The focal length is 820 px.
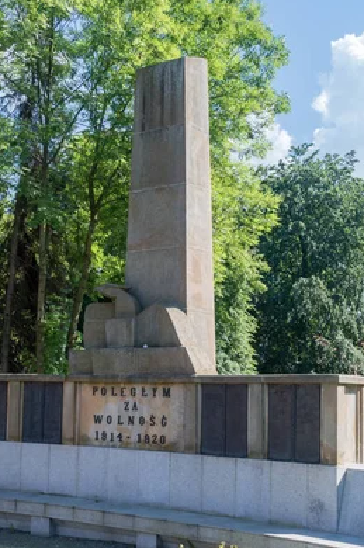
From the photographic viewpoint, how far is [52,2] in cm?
1886

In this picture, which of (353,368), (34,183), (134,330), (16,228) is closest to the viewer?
(134,330)

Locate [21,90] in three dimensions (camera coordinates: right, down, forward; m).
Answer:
(-3.92, -4.47, 20.25)

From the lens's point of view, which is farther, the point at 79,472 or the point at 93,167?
the point at 93,167

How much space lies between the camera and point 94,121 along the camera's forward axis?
66.0 feet

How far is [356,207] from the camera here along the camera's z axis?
125 ft

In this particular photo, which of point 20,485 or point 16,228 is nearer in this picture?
point 20,485

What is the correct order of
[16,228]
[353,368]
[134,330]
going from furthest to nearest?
[353,368]
[16,228]
[134,330]

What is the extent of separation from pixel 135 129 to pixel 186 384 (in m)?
4.84

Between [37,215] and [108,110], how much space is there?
128 inches

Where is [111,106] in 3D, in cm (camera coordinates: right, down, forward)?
(-169, -402, 1995)

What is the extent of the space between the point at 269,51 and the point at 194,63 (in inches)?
376

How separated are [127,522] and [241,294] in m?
17.4

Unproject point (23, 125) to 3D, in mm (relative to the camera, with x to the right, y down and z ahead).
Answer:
(-3857, -3591, 20052)

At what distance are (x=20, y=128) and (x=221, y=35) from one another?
5.92 meters

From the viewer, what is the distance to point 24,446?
14.9 meters

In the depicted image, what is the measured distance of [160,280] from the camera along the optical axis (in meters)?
14.1

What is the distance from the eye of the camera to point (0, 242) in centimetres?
2741

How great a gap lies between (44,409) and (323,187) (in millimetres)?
26338

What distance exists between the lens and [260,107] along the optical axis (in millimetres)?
22673

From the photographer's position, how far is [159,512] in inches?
497

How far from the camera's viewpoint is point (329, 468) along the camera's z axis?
11.3 m

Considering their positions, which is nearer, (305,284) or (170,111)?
(170,111)
